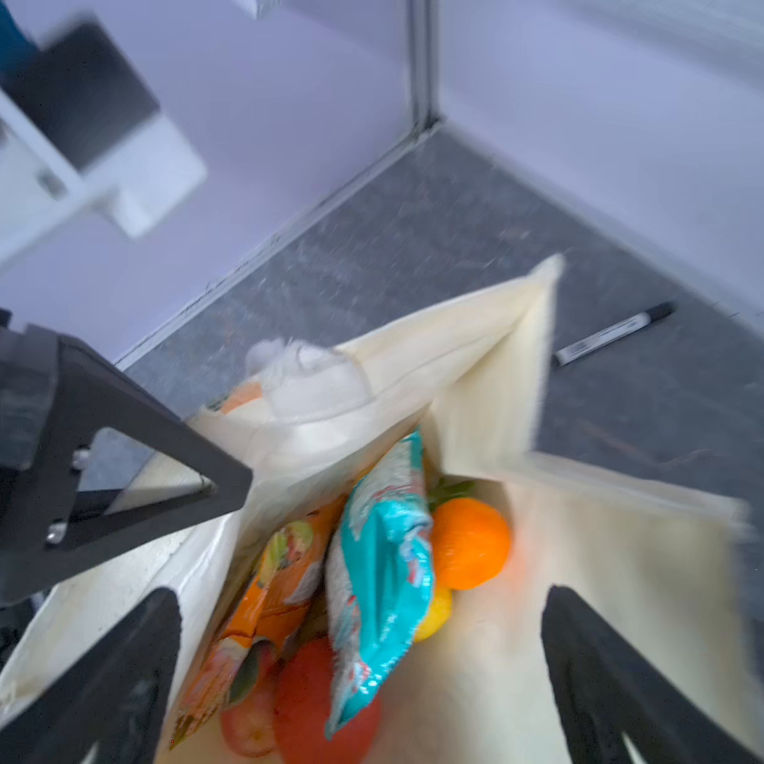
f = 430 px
Suppose I flip the picture like a mirror. Where does the orange fruit at (469, 526) land relative to the red fruit at (304, 686): left or right?
Answer: left
Pick the item nearer the photo's left edge: the orange fruit at (469, 526) or the red fruit at (304, 686)?
Answer: the red fruit
